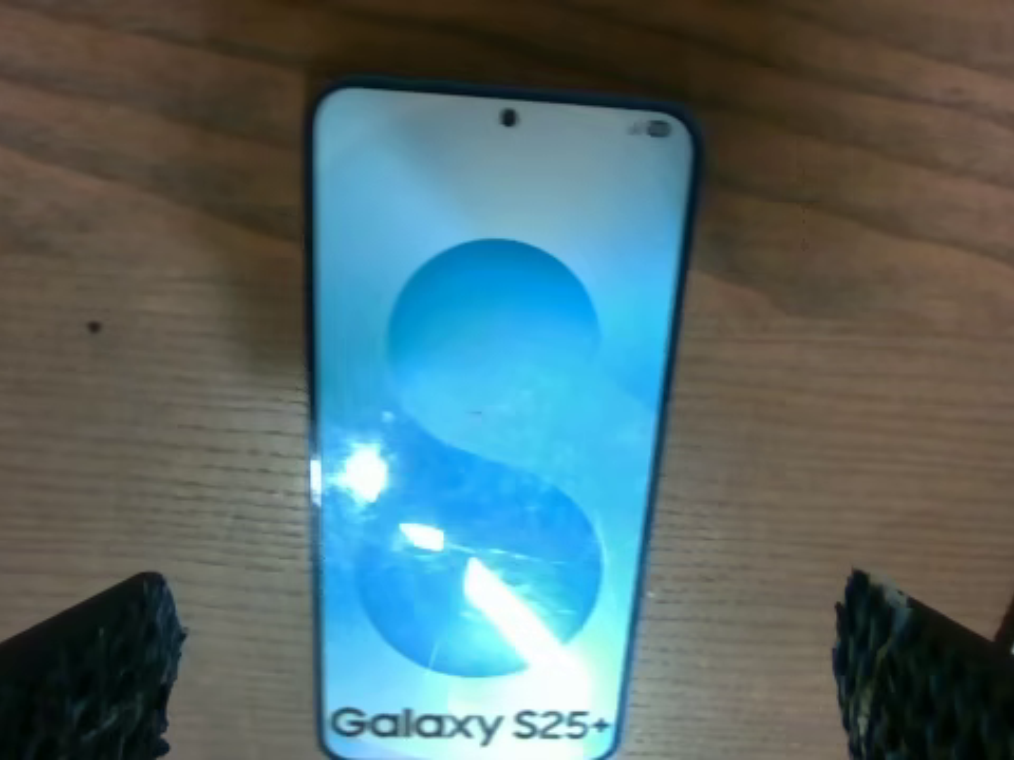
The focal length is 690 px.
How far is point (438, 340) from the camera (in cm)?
13.6
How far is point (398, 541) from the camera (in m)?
0.15
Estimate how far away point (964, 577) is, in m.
0.17
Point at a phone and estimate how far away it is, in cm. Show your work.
Position in the image: (503, 197)
Edge pixels: (313, 418), (662, 423)
Span in the image = sqrt((662 - 313)^2 + (423 - 418)^2) = 349 px
Real span: about 7.2 cm
Distance = focal length * real span / span in the image = 690 * 7.2 / 349 = 14.2 cm
